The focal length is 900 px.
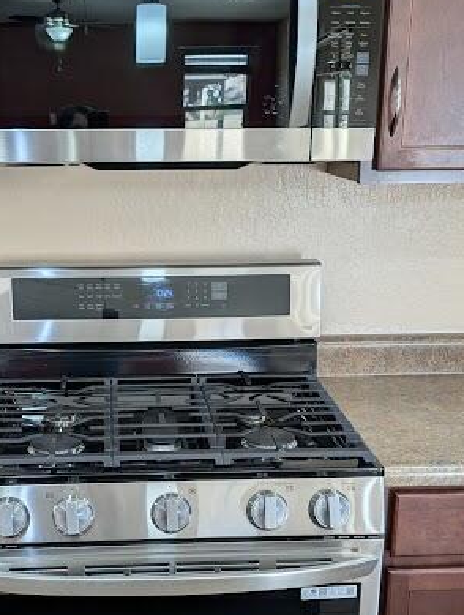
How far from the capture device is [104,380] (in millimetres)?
2100

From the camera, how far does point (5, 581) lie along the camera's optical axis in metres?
1.53

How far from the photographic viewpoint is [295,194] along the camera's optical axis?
221 centimetres

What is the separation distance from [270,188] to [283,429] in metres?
0.66

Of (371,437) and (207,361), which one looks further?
(207,361)

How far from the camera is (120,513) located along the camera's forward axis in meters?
1.57

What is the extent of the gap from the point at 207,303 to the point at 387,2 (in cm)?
74

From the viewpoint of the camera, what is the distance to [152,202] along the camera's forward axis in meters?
2.17

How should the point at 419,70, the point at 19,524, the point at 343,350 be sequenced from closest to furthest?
the point at 19,524
the point at 419,70
the point at 343,350

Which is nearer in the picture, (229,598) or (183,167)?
(229,598)

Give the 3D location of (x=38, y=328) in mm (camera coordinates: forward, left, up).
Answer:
(2093, 451, -50)

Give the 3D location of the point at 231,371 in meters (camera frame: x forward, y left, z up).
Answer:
(2.16, 0.00, -0.15)

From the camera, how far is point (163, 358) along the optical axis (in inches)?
84.2

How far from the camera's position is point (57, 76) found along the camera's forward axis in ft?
5.64

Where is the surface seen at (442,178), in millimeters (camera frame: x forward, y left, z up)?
(1926, -430, 257)

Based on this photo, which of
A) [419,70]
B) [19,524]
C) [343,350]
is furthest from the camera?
[343,350]

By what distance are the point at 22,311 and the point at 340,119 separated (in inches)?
32.6

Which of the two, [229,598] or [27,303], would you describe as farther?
[27,303]

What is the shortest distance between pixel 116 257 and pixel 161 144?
0.46 metres

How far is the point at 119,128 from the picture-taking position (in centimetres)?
175

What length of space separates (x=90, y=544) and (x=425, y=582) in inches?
25.6

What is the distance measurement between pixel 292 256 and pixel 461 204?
425 mm

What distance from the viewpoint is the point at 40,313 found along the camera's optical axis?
2092 mm
